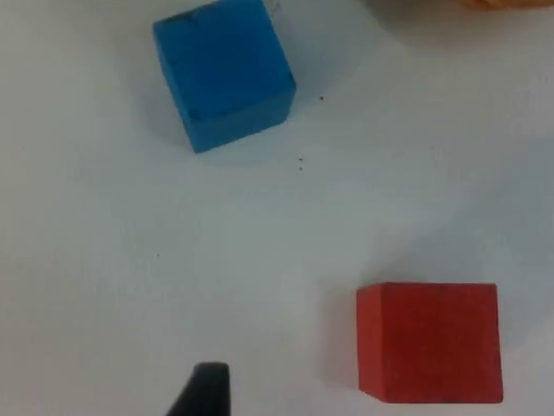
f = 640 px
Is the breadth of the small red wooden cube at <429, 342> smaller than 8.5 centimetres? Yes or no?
yes
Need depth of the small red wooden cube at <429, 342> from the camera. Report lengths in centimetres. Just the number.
26.2
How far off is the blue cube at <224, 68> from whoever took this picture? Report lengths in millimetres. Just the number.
279
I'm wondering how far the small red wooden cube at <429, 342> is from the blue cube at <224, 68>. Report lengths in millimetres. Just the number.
144
